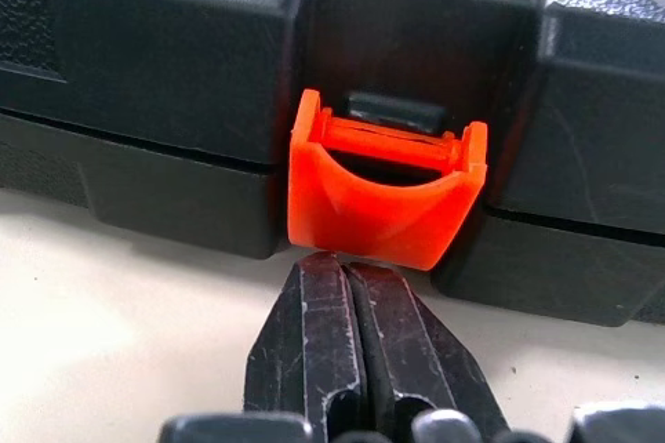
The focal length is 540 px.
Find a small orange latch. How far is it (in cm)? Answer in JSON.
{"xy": [341, 211], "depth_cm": 8.4}
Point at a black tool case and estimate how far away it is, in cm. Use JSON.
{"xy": [120, 73], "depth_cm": 8.8}
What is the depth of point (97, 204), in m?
0.11
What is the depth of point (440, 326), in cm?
7.7
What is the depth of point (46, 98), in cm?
9.4
